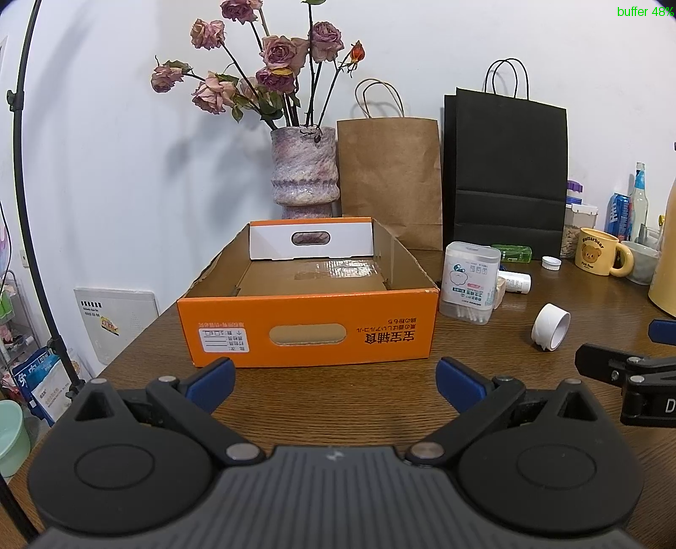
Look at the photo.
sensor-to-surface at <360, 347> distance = 27.3 cm
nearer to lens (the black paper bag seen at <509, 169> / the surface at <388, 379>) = The surface at <388, 379>
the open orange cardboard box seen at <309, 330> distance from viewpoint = 27.2 cm
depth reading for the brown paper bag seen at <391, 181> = 59.8 cm
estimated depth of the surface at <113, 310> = 87.9 cm
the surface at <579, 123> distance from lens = 53.8 cm
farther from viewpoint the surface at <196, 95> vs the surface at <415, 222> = The surface at <415, 222>
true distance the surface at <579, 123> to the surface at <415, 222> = 53.7 cm
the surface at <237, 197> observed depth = 71.4 cm
